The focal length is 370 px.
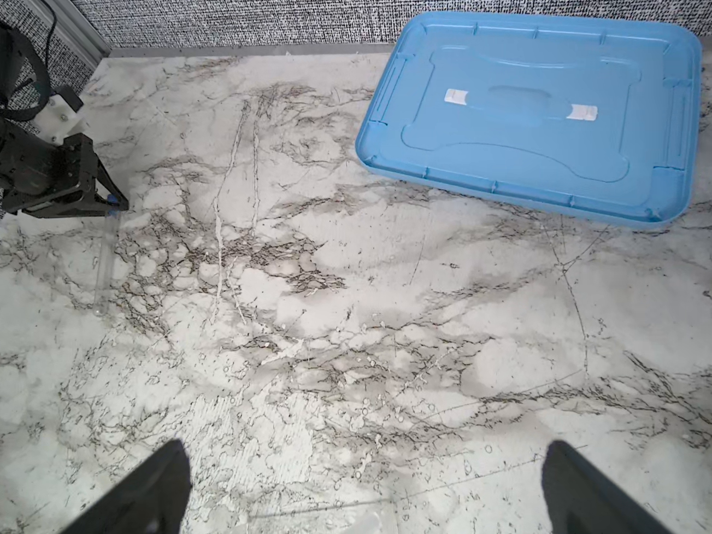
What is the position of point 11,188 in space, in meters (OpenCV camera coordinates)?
(-0.356, -0.077, 0.388)

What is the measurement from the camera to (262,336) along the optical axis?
0.388m

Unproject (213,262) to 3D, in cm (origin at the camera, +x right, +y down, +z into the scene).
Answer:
(-16.6, -0.6, 43.7)

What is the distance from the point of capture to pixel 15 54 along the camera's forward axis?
1.147 feet

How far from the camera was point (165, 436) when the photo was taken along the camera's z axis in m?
0.375

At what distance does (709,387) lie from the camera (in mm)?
282

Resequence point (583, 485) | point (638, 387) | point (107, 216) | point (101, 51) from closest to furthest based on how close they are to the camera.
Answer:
point (583, 485) < point (638, 387) < point (107, 216) < point (101, 51)

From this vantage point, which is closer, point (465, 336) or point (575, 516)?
point (575, 516)

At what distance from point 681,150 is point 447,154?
0.222m

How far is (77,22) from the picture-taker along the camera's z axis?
0.650 metres

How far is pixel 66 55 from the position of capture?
66.7 centimetres

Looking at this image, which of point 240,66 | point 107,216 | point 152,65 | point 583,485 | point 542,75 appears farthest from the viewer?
point 152,65

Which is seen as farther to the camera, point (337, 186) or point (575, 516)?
point (337, 186)

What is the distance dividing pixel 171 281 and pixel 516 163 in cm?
41.0

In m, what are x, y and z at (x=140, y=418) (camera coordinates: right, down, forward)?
(-0.219, 0.144, 0.388)

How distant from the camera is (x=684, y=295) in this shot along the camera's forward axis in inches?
12.09

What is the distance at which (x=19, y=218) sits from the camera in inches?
21.51

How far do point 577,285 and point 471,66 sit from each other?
0.280 meters

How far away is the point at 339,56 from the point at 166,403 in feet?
1.526

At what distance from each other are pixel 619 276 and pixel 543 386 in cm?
11.8

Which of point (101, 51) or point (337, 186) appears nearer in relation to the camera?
point (337, 186)

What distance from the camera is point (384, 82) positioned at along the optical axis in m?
0.460

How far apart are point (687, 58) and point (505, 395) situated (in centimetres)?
38.6
